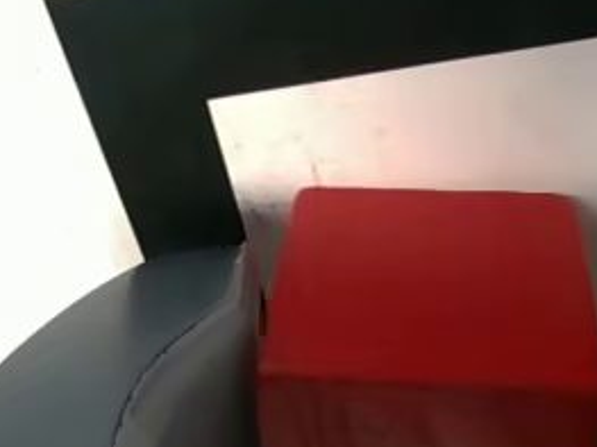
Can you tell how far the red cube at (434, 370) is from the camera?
roughly 10.2 centimetres
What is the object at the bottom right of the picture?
It is a red block with slightly rounded corners.
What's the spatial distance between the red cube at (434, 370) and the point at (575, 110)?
roughly 4.3 centimetres
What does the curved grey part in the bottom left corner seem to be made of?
It seems to be made of smooth plastic or rubber.
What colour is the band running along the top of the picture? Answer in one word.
Black
